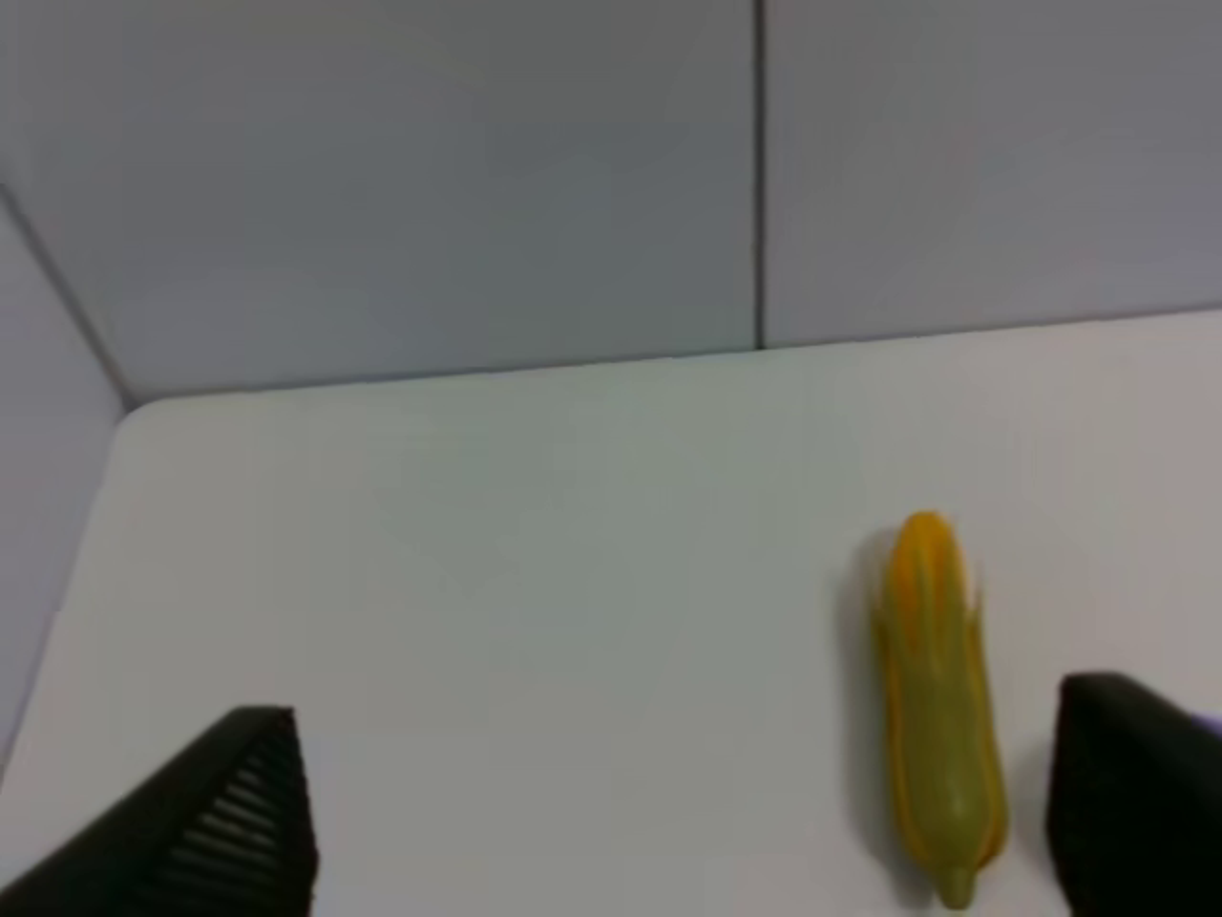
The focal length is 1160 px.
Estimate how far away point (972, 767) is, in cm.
48.5
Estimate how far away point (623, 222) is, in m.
0.630
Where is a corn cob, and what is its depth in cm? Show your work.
Pixel: (938, 707)
Edges: (884, 718), (990, 704)
Apparent size = √((990 - 884)² + (718 - 704)²) = 107 px
Real size ≈ 4.6 cm
Distance = focal length · real size / apparent size = 1160 · 4.6 / 107 = 49.9 cm
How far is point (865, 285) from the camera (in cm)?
68.1
